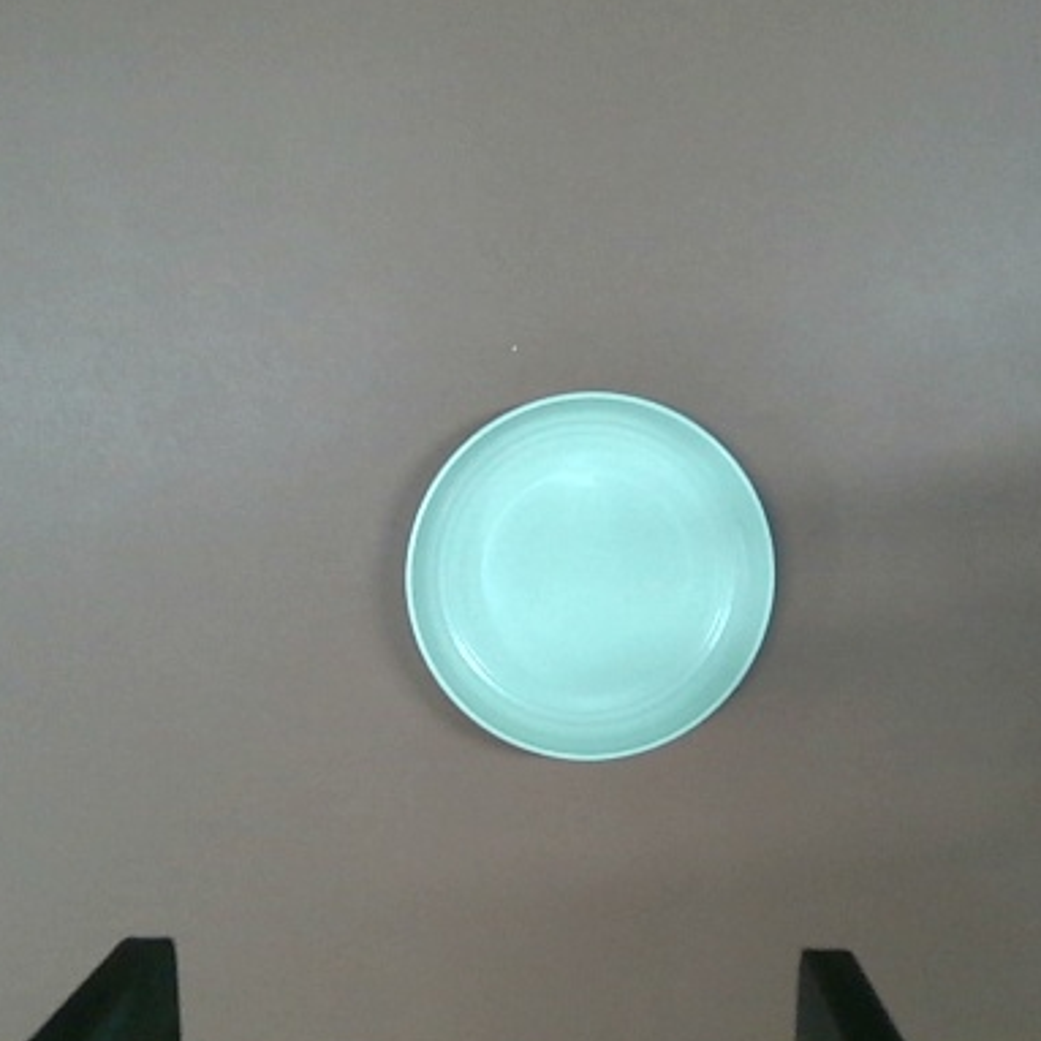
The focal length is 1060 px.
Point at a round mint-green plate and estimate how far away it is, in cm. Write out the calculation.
Pixel: (591, 563)
Opposite edges: (591, 392), (591, 759)
Size in pixels = 759 - 392 = 367 px
Physical size ≈ 18.4 cm
Depth = focal length × physical size / size in pixels = 1060 × 18.4 / 367 = 53.1 cm
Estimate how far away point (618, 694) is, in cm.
54.3
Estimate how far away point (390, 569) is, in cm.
54.1
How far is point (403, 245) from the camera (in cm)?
51.4
